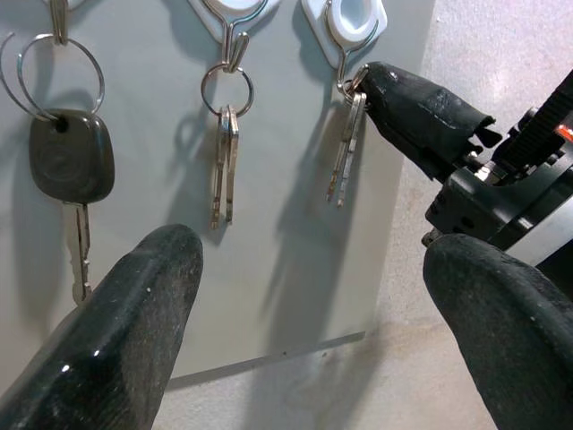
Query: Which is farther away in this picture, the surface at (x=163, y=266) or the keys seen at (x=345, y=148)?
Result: The keys seen at (x=345, y=148).
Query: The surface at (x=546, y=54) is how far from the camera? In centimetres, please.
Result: About 27.5 centimetres.
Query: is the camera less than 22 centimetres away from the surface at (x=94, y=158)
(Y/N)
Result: Y.
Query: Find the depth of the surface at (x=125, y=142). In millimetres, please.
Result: About 152 millimetres.
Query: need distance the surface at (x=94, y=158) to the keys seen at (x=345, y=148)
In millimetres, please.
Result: About 119 millimetres.
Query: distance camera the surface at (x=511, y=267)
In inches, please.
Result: About 3.0 inches.
